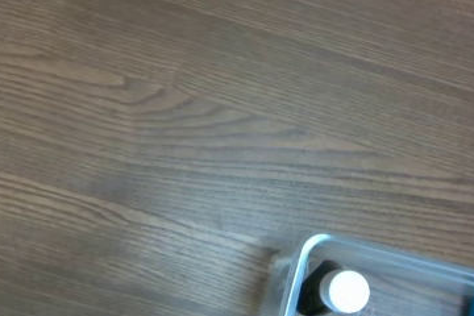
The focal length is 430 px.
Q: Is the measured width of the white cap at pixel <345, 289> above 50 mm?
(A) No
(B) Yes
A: A
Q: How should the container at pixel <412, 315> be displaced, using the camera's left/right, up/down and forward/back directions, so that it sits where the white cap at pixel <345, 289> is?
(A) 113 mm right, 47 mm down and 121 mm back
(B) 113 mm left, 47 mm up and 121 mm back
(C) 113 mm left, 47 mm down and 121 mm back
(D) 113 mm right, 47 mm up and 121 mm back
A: B
